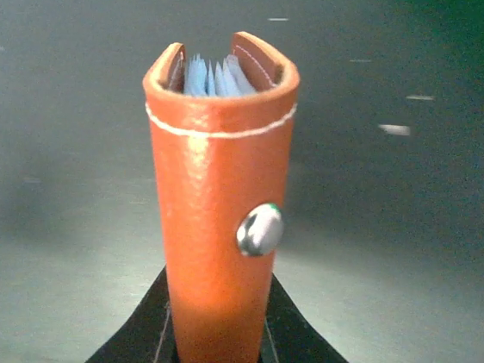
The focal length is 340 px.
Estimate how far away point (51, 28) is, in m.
0.22
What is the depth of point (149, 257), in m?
0.19
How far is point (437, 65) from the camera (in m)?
0.15
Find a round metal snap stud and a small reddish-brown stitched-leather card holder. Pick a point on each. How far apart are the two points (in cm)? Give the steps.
Round metal snap stud: at (260, 228), depth ≈ 5.0 cm
Small reddish-brown stitched-leather card holder: at (221, 199), depth ≈ 4.8 cm
Difference in the image plane ≈ 0.7 cm
Depth difference = 5.0 − 4.8 = 0.2 cm
Distance = √(difference in the image plane² + depth difference²) = √(0.7² + 0.2²) = 0.7 cm
